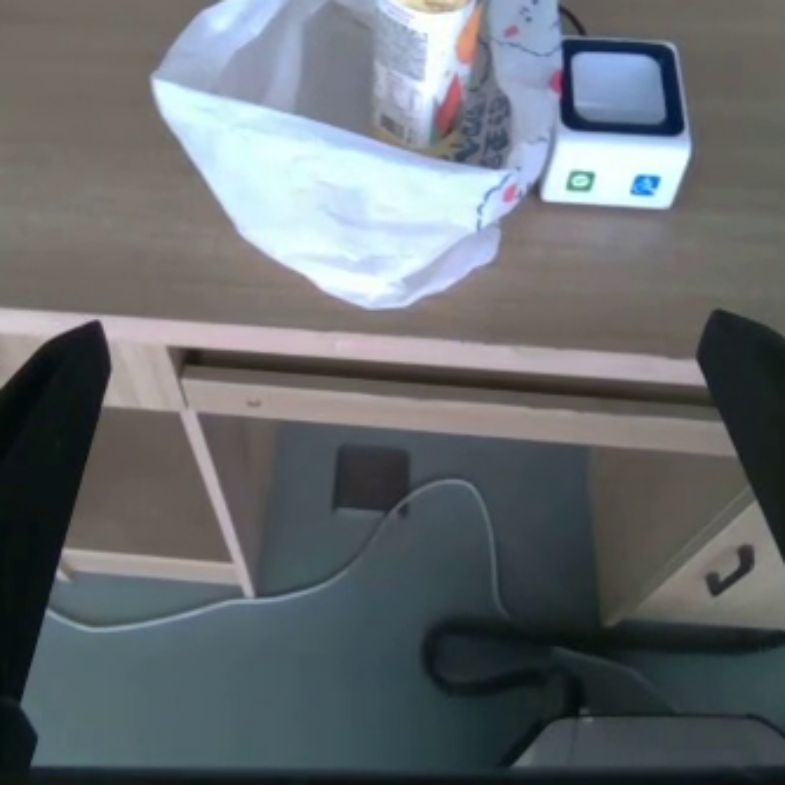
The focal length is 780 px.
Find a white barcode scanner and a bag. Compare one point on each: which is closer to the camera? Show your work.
White barcode scanner: at (619, 160), depth ~ 53.0 cm
Bag: at (372, 217), depth ~ 47.0 cm
Comparison: 47.0 < 53.0
Answer: bag
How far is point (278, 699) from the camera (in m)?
1.056
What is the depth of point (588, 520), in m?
1.189
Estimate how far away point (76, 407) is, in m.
0.118
